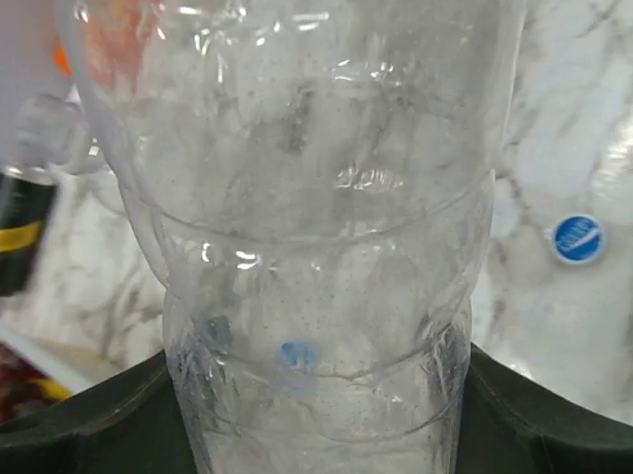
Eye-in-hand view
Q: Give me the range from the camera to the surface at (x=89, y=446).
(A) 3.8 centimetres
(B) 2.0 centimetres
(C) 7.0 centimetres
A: C
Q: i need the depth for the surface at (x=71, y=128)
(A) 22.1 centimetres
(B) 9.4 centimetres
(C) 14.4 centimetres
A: A
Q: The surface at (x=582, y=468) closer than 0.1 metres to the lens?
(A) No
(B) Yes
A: B
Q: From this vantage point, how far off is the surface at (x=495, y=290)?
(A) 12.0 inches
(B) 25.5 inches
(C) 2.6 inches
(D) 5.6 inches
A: A
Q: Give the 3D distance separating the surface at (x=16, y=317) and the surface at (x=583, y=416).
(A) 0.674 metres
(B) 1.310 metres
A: A
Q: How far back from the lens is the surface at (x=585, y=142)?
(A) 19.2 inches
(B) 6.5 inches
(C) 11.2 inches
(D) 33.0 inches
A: C
